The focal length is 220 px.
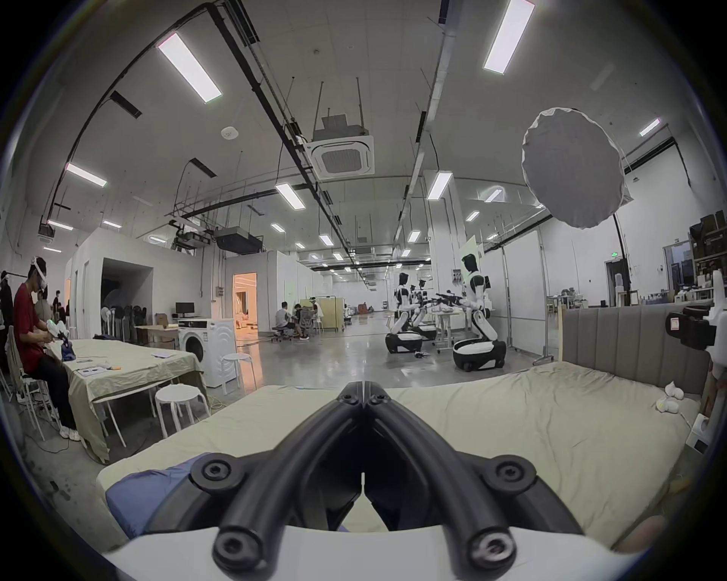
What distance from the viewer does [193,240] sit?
5734 mm

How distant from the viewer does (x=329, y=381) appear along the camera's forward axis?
278.5 centimetres

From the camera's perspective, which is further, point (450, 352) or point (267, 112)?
point (450, 352)

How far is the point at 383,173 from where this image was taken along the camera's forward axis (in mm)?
6578

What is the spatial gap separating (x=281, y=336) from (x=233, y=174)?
5602mm

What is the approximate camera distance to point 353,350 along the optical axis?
15.920 ft

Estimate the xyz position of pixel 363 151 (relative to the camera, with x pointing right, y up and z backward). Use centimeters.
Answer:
(-0.3, 218.8, -291.2)

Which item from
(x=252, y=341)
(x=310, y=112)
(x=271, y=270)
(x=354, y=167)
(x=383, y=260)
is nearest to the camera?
(x=354, y=167)

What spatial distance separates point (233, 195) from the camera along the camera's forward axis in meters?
6.360

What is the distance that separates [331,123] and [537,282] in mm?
5397

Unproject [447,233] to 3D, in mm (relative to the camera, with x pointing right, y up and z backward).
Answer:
(2670, 1865, -6389)

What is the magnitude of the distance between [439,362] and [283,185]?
174.59 inches

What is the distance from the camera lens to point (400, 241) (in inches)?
356.81

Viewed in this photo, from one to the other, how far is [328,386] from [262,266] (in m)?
6.213

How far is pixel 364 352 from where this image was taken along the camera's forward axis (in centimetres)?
457.9

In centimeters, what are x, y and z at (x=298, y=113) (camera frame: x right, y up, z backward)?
(-152.9, 416.9, -374.7)

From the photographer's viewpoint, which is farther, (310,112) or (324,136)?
(310,112)

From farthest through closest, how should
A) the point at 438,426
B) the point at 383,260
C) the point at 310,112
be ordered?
the point at 383,260 → the point at 310,112 → the point at 438,426

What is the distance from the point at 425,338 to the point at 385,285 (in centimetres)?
395.1

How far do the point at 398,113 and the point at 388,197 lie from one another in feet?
11.389

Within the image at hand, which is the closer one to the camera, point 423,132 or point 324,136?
point 324,136

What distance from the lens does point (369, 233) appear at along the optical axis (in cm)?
966.8

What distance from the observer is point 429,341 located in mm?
5018
